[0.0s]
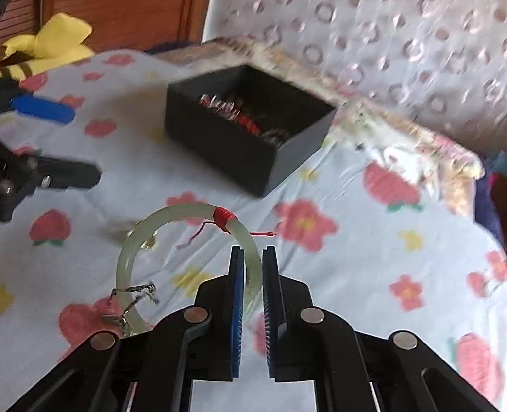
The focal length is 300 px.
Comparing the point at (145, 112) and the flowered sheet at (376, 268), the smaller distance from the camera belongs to the flowered sheet at (376, 268).
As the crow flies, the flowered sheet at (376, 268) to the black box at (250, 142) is 148 mm.
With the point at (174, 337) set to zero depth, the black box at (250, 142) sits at 160 mm.
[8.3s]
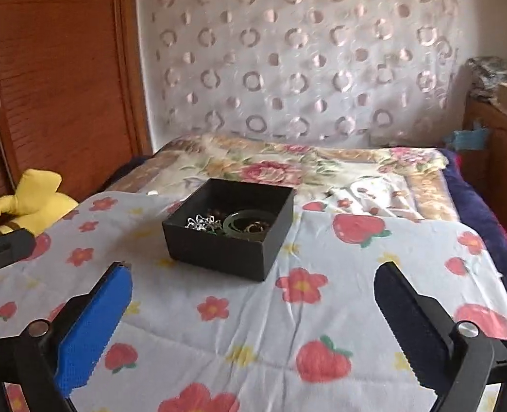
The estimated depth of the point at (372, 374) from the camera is 216 mm.
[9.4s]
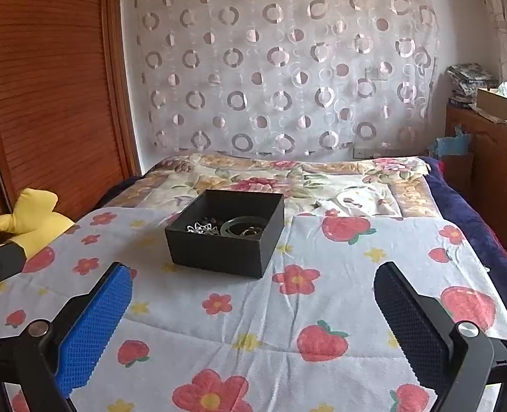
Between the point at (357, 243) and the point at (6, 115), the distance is 1038 mm.
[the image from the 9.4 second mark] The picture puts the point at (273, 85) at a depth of 2022 mm.
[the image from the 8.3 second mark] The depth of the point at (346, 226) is 409 mm.
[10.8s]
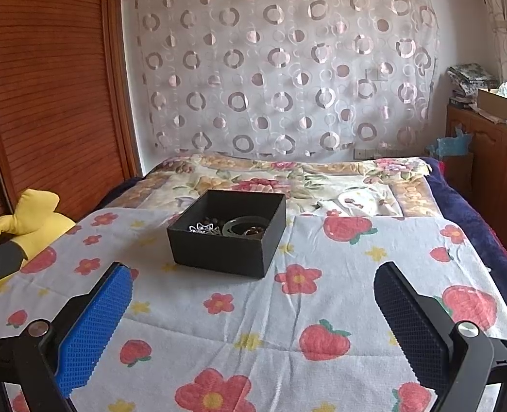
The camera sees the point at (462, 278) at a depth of 301 mm.
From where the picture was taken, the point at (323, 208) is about 1053 mm away.
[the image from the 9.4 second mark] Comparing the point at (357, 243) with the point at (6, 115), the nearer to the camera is the point at (357, 243).
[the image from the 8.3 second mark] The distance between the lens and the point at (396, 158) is 1239 mm.
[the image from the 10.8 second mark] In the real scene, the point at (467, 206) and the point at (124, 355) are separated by 1182 mm, point to point.
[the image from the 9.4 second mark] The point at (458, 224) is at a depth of 866 mm.
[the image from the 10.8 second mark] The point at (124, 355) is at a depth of 258 mm.
